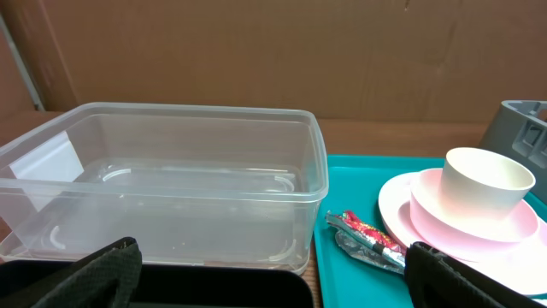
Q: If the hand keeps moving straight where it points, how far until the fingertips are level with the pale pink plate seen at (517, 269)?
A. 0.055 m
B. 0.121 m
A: B. 0.121 m
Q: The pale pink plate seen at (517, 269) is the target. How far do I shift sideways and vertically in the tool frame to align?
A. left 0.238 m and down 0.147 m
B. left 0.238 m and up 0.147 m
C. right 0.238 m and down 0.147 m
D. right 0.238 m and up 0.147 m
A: C. right 0.238 m and down 0.147 m
